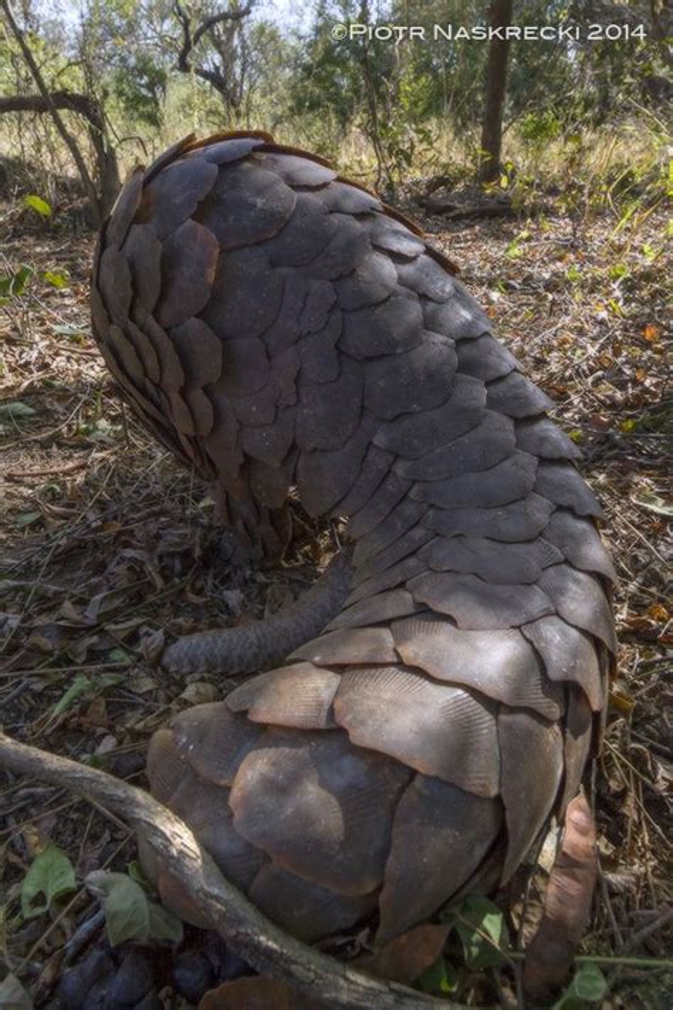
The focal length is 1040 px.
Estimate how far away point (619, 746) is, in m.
0.690
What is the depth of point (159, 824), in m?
0.519
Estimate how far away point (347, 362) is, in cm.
71.7
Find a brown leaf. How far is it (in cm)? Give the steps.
Pixel: (564, 904)
Opposite edges: (541, 999), (585, 799)
Apparent size = √((585 - 541)² + (999 - 799)²) = 205 px
Real size ≈ 11.0 cm
Depth = focal length × real size / apparent size = 1040 × 11.0 / 205 = 55.8 cm
